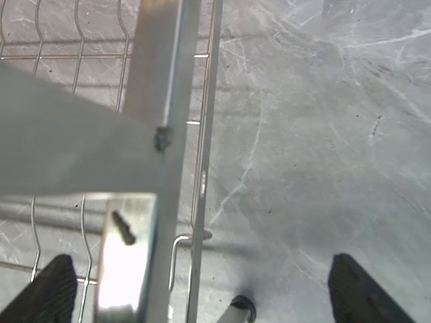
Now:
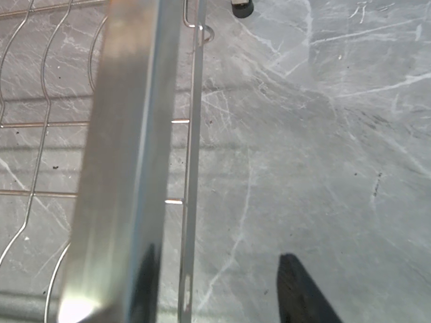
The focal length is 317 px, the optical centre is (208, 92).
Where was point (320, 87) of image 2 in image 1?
[331, 38]
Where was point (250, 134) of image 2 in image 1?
[264, 78]
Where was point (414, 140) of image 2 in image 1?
[414, 87]
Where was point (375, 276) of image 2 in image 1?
[367, 202]
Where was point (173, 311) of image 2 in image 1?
[189, 222]
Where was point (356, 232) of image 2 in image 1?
[353, 165]
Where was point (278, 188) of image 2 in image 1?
[286, 125]
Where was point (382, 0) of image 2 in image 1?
out of view
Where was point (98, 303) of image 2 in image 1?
moved
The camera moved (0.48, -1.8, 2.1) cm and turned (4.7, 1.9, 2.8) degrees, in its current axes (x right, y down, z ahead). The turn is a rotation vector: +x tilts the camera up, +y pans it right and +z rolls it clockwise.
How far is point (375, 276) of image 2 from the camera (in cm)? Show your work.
Match in image 1: (367, 202)
Lens distortion: small, but non-square pixels can throw off triangulation
Depth by eye ~ 16.4 cm
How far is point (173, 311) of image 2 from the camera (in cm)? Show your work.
Match in image 1: (189, 222)
Lens distortion: small, but non-square pixels can throw off triangulation
Depth by eye ~ 18.2 cm
